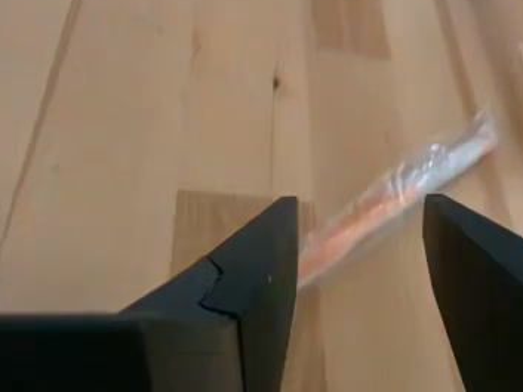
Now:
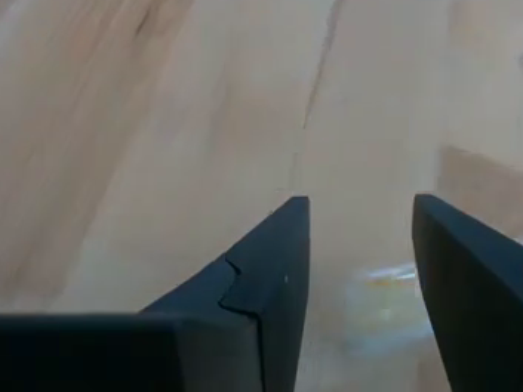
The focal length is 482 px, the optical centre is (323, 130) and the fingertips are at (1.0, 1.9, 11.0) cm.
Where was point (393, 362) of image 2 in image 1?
out of view
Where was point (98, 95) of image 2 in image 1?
out of view
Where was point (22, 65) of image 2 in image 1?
out of view
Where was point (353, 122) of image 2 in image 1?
[75, 186]
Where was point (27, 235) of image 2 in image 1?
out of view
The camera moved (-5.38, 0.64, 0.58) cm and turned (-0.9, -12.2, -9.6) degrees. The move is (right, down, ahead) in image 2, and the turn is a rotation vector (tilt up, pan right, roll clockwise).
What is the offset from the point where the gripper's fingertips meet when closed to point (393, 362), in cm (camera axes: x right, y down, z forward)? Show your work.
In image 1: out of view, so can't triangulate
Depth by eye ≈ 12.2 cm
Right of the camera = (x - centre x) · depth / focal length = (393 - 323) · 12.2 / 482 = 1.8 cm
Down from the camera = (y - centre y) · depth / focal length = (362 - 130) · 12.2 / 482 = 5.9 cm
From the fingertips = (right, down, depth) - fingertips = (1.8, 5.9, 12.2) - (1.0, 1.9, 11.0) = (0.8, 4.0, 1.2) cm
Would closing now pinch that exact spot? no
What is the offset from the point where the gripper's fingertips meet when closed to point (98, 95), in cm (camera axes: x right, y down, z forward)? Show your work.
In image 1: out of view, so can't triangulate
Depth by eye ≈ 13.0 cm
Right of the camera = (x - centre x) · depth / focal length = (98 - 323) · 13.0 / 482 = -6.1 cm
Down from the camera = (y - centre y) · depth / focal length = (95 - 130) · 13.0 / 482 = -0.9 cm
From the fingertips = (right, down, depth) - fingertips = (-6.1, -0.9, 13.0) - (1.0, 1.9, 11.0) = (-7.1, -2.8, 2.0) cm
Would closing now pinch that exact spot? no
